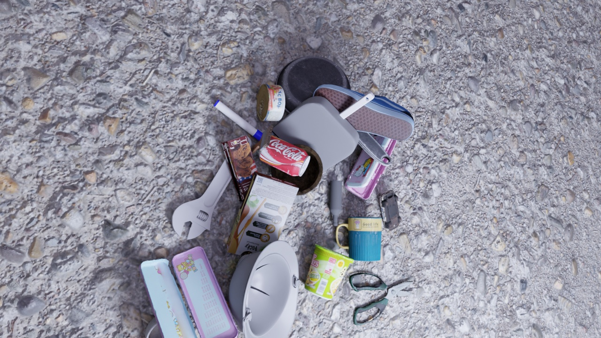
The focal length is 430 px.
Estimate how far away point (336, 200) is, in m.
1.063
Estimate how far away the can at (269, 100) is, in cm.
100.7
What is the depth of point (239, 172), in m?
0.965
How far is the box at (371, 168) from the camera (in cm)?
109.6
